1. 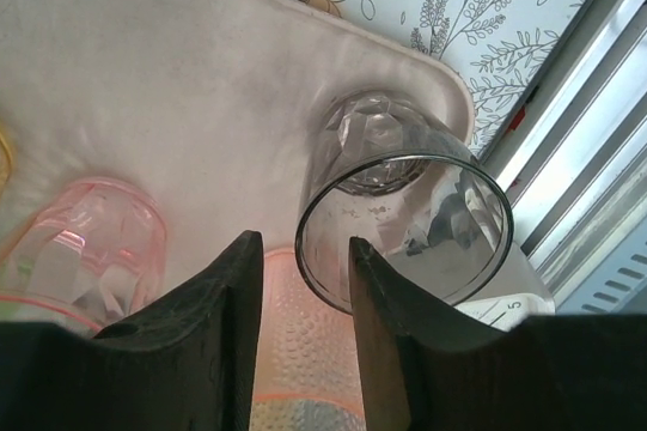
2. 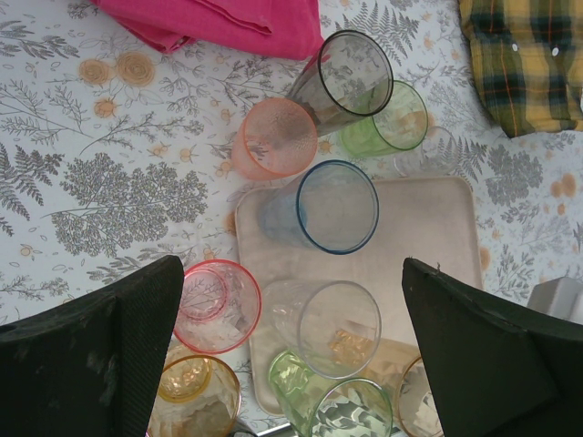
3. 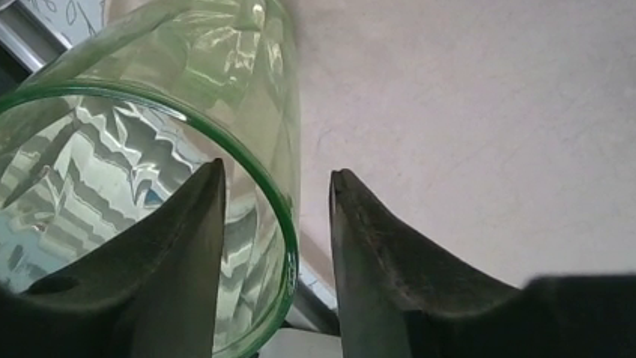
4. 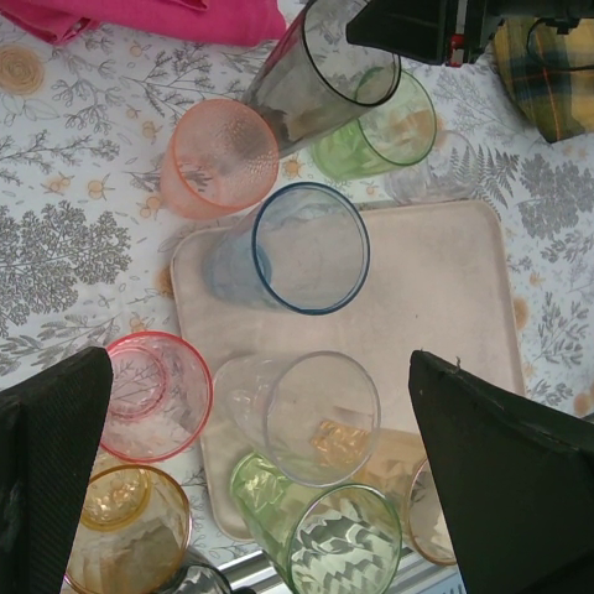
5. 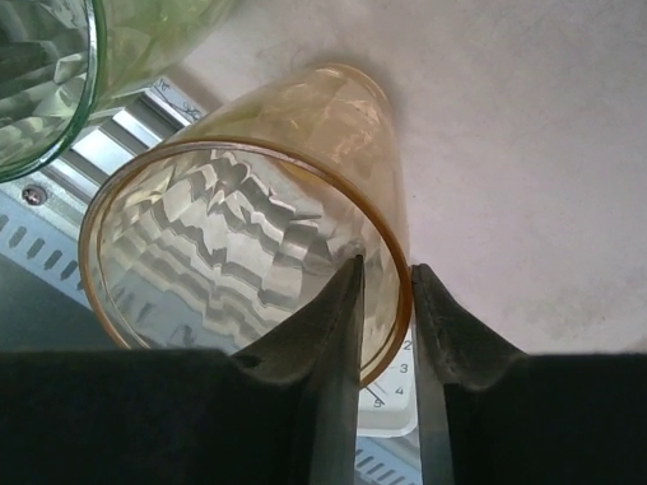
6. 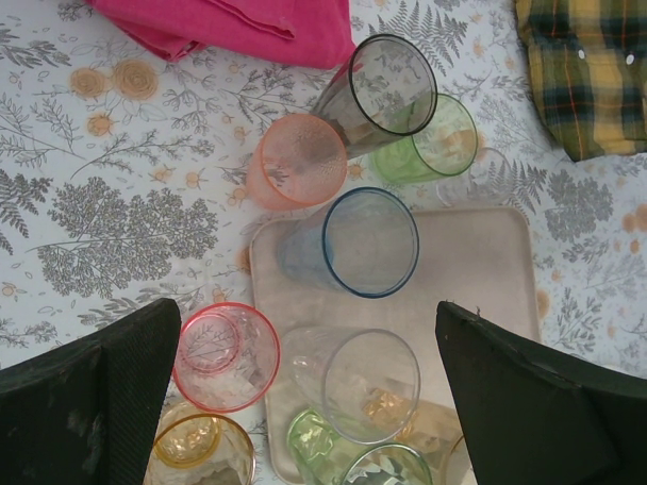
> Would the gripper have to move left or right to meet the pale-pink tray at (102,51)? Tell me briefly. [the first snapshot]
I'm going with left.
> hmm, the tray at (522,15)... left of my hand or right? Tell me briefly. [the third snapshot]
It's right for the tray at (522,15).
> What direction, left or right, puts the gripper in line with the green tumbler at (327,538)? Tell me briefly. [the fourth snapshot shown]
right
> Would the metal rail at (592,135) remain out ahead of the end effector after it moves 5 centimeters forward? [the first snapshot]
yes
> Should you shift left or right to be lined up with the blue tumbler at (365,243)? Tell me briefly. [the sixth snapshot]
I'd say right.
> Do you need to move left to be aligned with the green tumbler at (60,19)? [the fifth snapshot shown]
yes
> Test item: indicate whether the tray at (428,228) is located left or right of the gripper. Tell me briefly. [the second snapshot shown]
right
